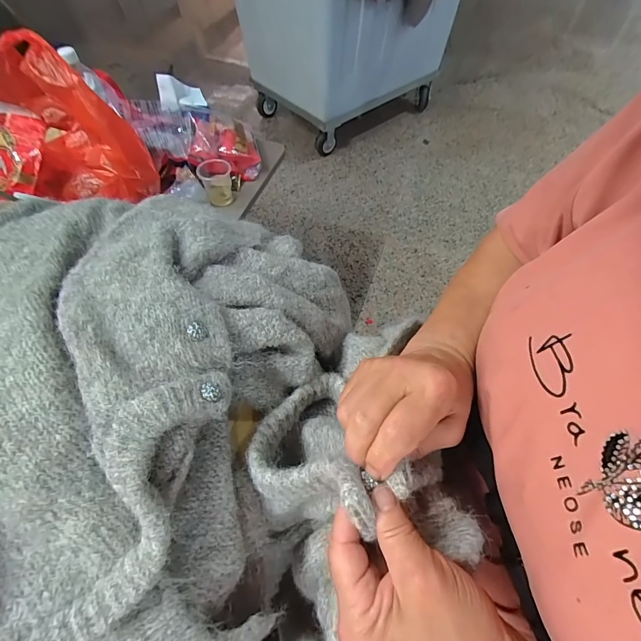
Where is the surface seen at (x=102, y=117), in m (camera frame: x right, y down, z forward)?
(-0.371, -0.346, 0.614)

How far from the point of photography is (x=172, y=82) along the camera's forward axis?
810 mm

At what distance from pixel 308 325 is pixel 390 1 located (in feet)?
5.043

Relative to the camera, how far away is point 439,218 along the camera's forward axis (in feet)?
4.936

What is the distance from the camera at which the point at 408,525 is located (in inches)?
7.79

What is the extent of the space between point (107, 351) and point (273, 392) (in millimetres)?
140

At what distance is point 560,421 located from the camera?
185 millimetres

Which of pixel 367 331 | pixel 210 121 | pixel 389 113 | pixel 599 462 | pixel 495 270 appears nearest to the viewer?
pixel 599 462

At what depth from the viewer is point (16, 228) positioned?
393mm

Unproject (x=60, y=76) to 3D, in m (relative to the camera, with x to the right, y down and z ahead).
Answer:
(-0.416, -0.391, 0.576)

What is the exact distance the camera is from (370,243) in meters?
1.423

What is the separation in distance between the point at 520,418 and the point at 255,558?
9.77 inches

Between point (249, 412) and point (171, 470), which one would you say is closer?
point (171, 470)

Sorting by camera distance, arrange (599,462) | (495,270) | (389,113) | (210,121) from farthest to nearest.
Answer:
(389,113) → (210,121) → (495,270) → (599,462)

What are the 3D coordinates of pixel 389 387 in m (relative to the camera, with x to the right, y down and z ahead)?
(0.041, 0.040, 0.213)

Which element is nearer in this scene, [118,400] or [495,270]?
[118,400]

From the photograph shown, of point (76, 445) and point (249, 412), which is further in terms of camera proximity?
point (249, 412)

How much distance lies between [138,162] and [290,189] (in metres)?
0.989

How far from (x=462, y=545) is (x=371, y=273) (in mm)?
1179

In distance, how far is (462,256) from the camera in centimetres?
138.8

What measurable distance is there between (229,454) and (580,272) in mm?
273

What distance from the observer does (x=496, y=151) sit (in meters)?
1.791

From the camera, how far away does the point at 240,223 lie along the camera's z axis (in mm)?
419
